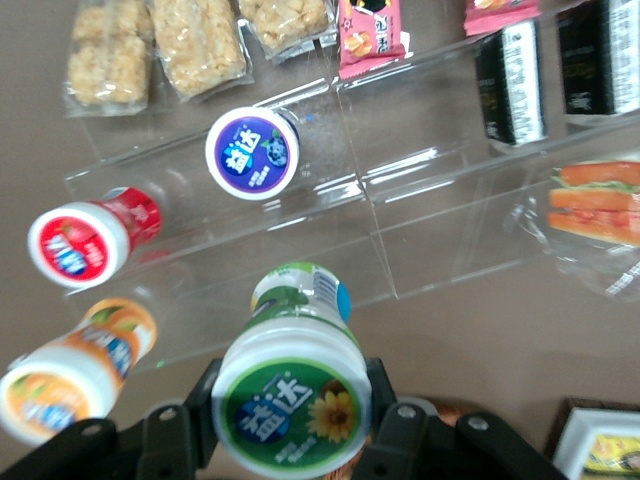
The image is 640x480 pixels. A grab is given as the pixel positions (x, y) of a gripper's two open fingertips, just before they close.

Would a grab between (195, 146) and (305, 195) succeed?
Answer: Yes

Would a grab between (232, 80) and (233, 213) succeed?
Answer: Yes

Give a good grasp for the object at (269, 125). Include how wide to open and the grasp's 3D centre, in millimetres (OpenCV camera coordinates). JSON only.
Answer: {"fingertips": [[231, 96], [287, 201]], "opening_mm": 77, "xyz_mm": [-43, -60, 258]}

